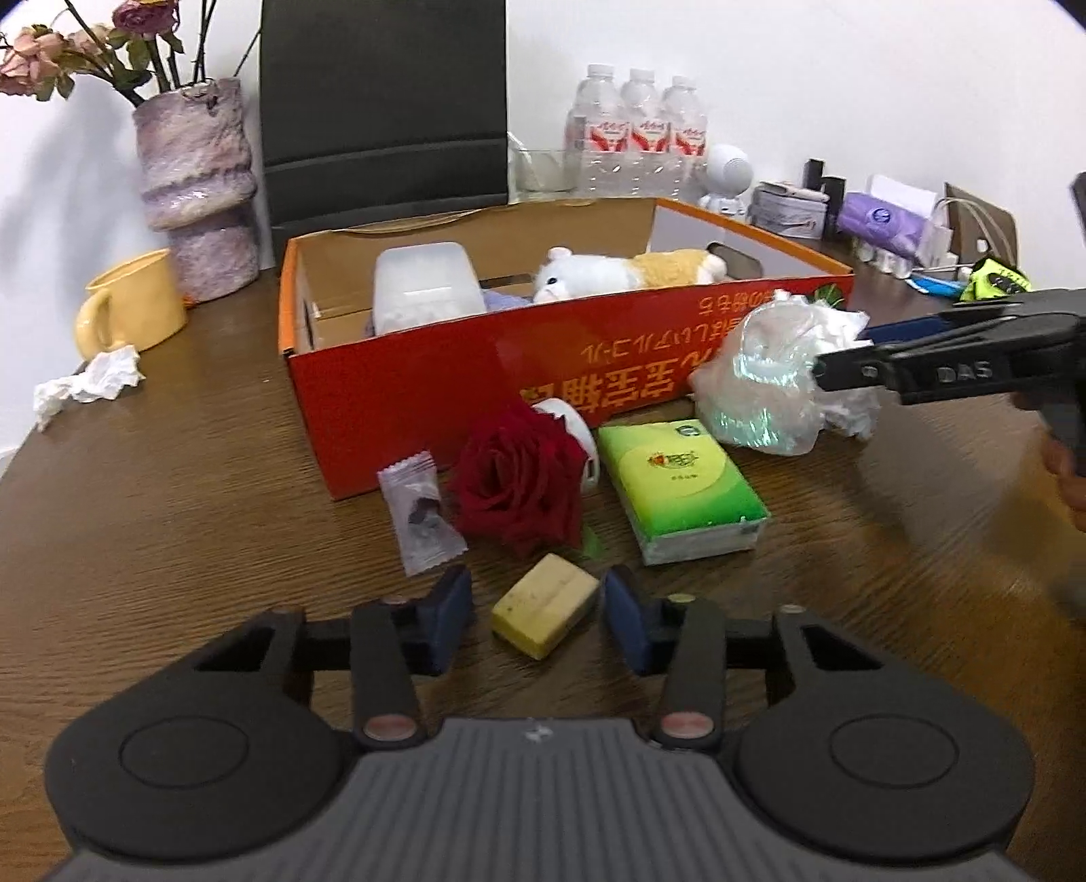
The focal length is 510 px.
* **the yellow sponge - width (centimetres):** 2.3
* **closer to camera (the yellow sponge vs the cardboard box at (394, 396)):** yellow sponge
